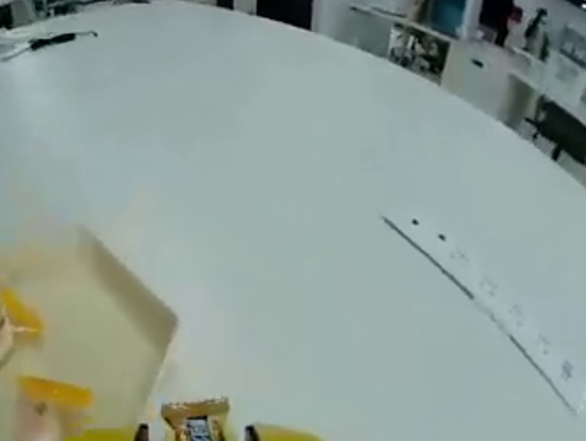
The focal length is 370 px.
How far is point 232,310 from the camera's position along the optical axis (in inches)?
10.63

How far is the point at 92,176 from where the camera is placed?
1.198 ft

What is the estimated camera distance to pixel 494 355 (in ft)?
0.930

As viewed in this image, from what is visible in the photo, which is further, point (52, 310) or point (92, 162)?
point (92, 162)

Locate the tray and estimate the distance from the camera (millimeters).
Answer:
(119, 305), 241 millimeters

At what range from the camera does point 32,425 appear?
142 millimetres

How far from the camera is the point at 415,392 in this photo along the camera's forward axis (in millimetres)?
245

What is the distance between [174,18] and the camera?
1.085 metres

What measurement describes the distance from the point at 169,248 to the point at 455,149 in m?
0.495

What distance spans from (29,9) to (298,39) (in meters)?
4.919

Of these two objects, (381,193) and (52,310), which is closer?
(52,310)

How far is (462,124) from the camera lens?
68.9 centimetres

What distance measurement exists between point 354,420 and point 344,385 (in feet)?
0.089

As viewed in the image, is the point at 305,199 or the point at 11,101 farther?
the point at 11,101

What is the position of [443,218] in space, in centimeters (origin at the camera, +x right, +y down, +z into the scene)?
(17.9, -0.6, 41.6)

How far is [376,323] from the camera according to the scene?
28.6 centimetres

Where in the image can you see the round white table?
(314, 185)

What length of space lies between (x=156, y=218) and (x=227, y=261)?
8.4 cm

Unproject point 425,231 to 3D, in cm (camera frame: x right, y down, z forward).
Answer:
(14.6, 0.8, 39.0)

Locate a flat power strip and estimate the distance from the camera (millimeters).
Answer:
(491, 307), 324 millimeters
